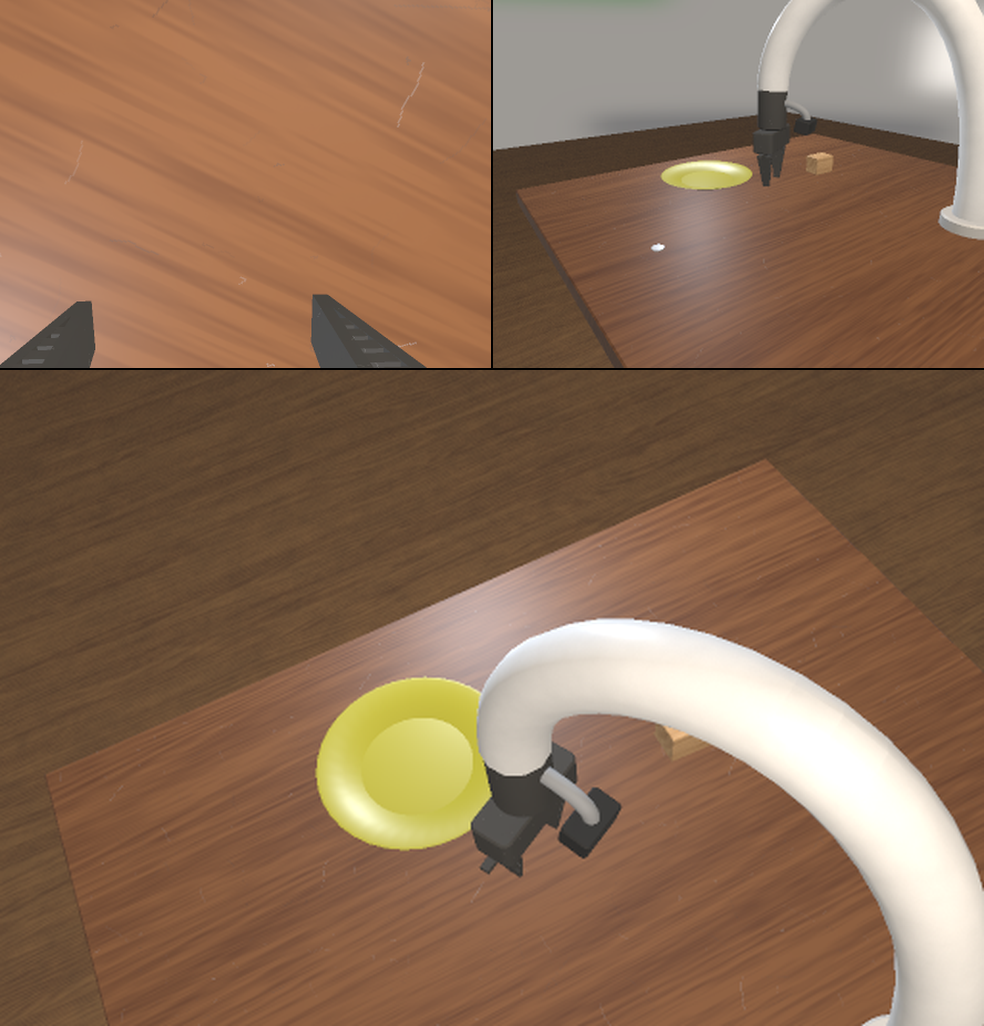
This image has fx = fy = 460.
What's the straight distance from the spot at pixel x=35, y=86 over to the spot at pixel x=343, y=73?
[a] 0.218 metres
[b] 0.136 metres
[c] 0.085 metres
c
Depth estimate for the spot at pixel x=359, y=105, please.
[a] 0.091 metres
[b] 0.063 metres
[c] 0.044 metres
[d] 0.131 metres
d
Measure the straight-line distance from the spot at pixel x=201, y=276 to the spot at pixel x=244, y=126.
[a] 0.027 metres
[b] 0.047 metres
b
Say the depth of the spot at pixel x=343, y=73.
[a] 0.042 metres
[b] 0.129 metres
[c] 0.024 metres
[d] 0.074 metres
b
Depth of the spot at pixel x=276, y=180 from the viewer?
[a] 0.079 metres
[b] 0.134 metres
b
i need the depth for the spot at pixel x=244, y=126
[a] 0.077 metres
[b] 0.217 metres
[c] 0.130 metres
c
